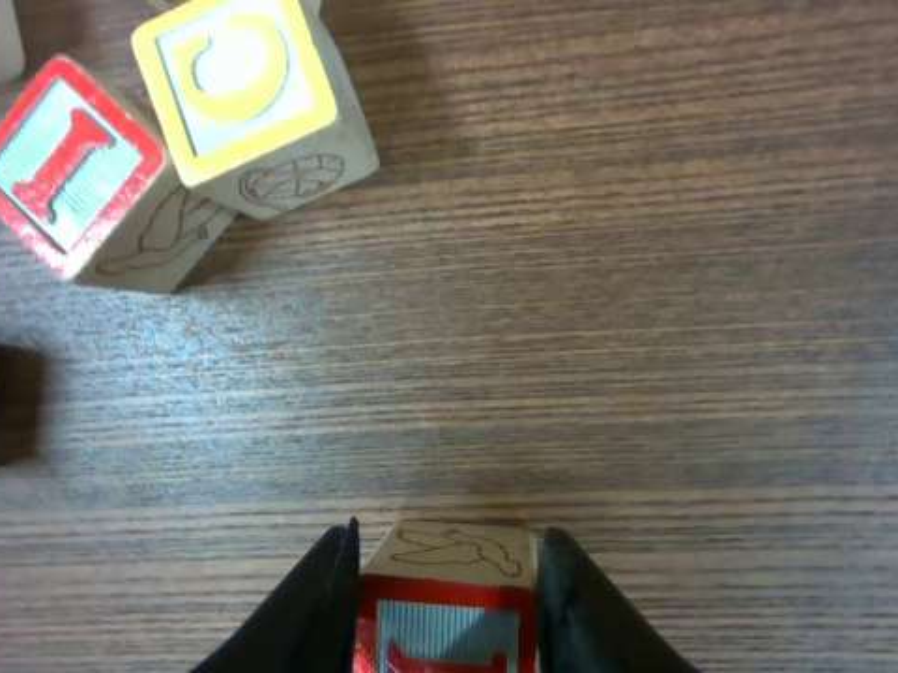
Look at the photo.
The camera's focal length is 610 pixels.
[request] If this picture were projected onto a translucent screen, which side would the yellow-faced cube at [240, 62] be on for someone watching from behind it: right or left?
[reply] right
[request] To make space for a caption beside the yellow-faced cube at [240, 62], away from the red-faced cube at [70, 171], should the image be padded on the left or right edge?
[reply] right
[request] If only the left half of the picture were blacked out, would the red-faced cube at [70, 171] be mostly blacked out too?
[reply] yes
